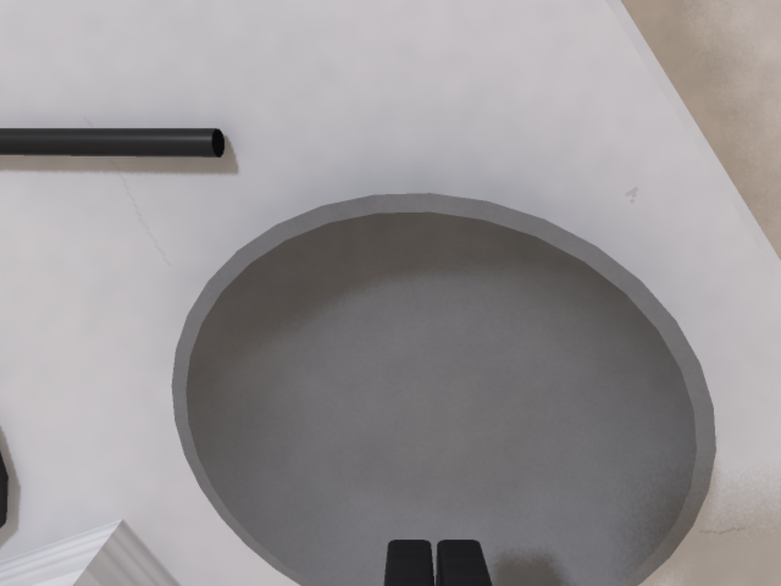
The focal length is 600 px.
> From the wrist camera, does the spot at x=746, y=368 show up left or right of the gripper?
right
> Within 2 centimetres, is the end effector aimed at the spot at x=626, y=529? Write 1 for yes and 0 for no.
0
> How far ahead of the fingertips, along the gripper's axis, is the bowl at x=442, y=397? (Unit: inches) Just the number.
1.6
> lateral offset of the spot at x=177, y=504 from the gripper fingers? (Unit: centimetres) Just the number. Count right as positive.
-6.4
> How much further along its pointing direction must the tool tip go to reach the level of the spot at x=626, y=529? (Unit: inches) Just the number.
1.0
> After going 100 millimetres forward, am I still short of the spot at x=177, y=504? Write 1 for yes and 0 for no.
0
